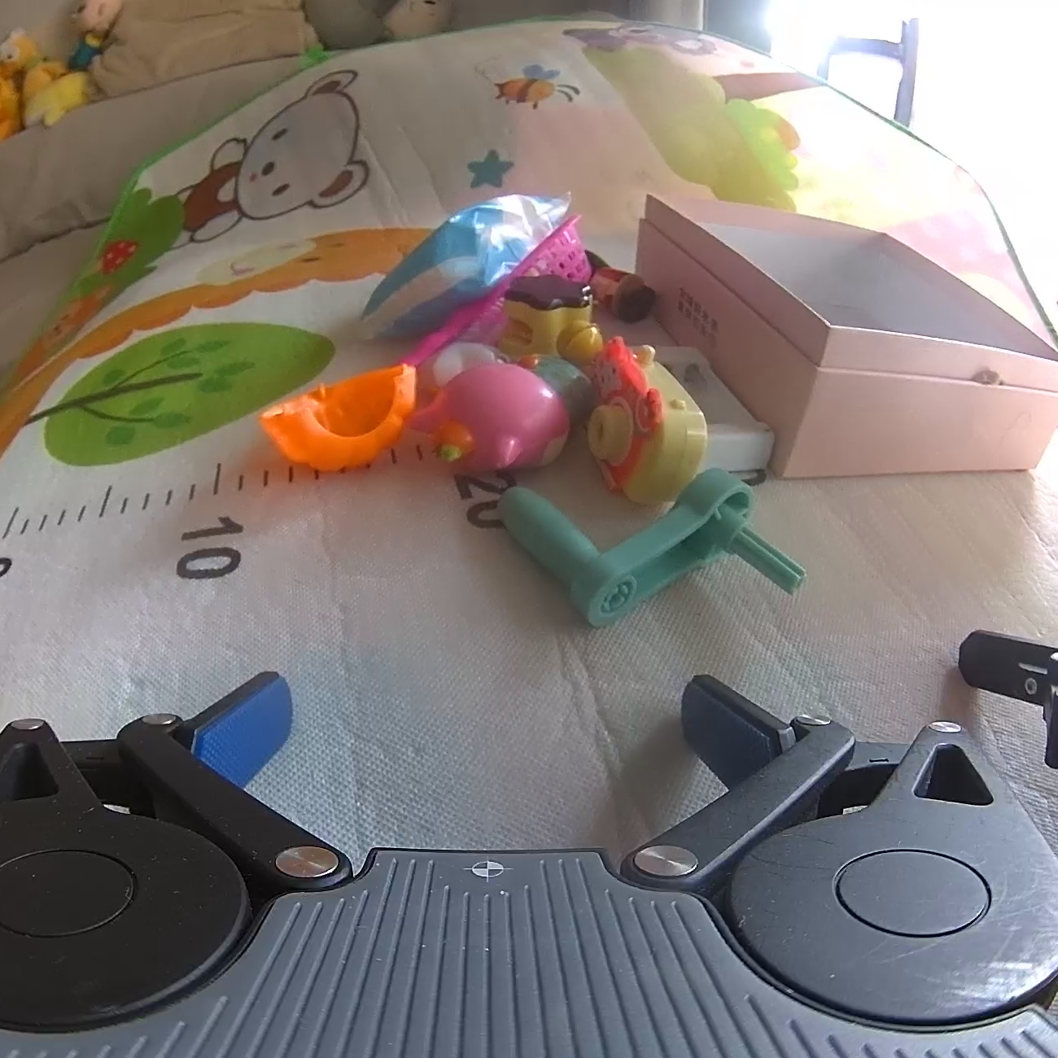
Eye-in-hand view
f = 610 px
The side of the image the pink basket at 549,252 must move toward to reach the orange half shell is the left.
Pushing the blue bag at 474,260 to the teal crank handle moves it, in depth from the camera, closer
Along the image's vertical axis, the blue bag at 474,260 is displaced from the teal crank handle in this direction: up.
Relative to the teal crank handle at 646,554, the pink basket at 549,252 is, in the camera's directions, 1cm to the left, 14cm up and 10cm forward.
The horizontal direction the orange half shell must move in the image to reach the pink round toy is right.
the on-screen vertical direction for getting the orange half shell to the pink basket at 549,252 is up
